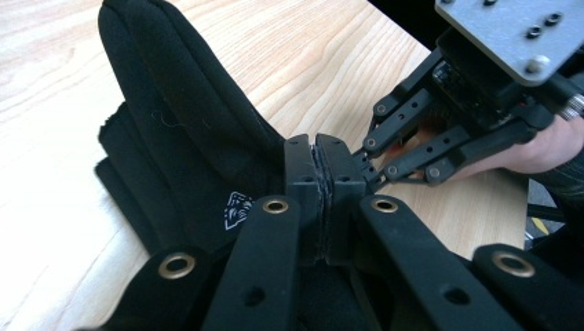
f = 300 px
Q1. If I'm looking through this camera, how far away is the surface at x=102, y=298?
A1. About 0.136 m

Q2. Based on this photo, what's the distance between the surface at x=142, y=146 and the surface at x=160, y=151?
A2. About 0.014 m

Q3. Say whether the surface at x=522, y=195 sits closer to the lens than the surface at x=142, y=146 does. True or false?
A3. False

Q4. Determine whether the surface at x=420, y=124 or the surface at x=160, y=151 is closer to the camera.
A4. The surface at x=160, y=151

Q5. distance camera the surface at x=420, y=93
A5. About 0.176 m

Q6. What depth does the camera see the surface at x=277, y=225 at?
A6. About 0.070 m

